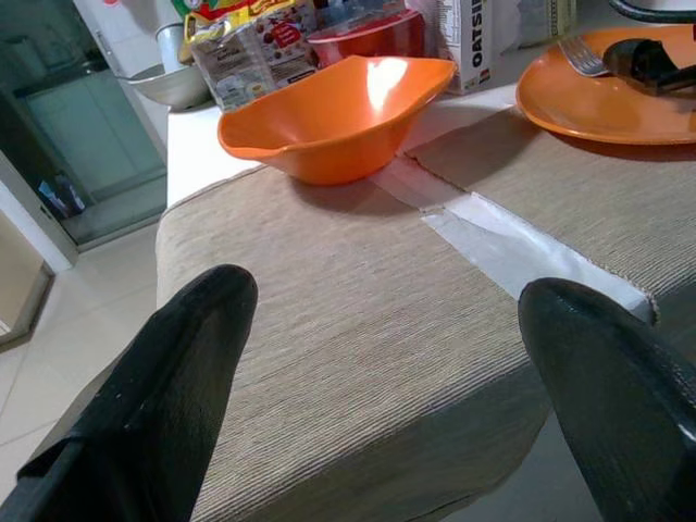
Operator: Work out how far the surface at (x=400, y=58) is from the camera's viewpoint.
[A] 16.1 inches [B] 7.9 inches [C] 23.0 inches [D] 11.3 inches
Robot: [A] 16.1 inches
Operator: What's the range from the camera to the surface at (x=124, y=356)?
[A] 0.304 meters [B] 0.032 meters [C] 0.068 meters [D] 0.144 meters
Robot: [C] 0.068 meters
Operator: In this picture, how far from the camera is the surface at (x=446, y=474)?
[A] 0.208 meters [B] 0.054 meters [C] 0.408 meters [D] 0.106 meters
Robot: [A] 0.208 meters
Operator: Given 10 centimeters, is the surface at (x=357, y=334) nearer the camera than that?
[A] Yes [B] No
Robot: [B] No
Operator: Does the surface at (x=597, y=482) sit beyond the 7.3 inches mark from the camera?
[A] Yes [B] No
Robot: [B] No
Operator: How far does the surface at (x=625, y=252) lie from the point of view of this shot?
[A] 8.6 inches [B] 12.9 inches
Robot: [A] 8.6 inches
